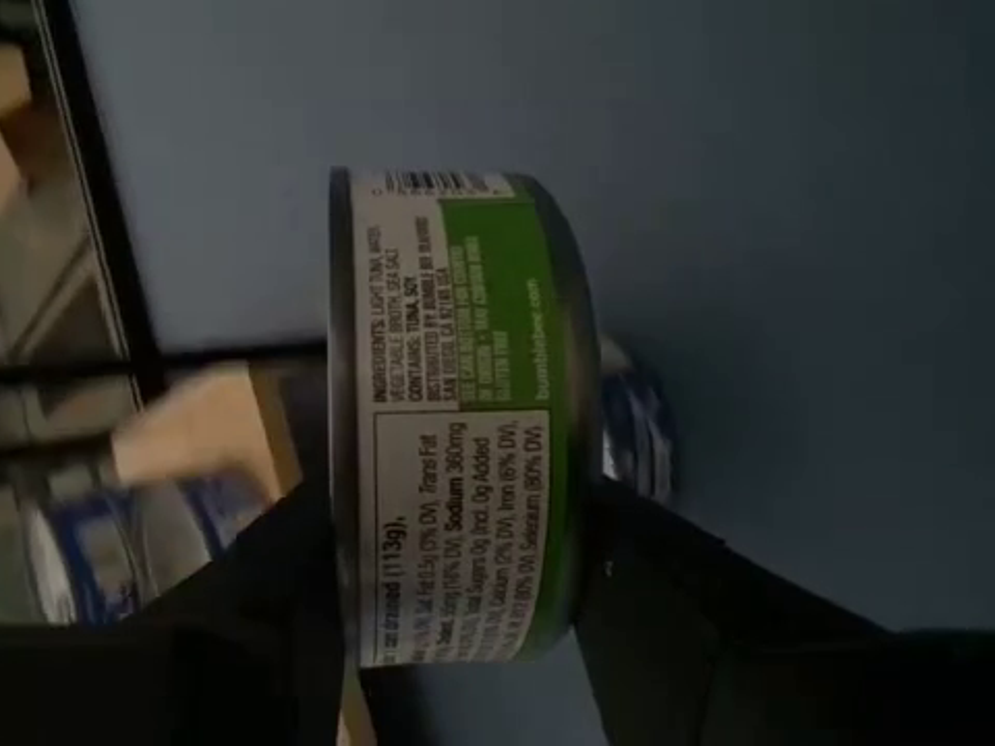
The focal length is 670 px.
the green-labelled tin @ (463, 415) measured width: 33mm
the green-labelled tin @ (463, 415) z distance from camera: 82mm
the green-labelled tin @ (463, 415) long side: 72mm
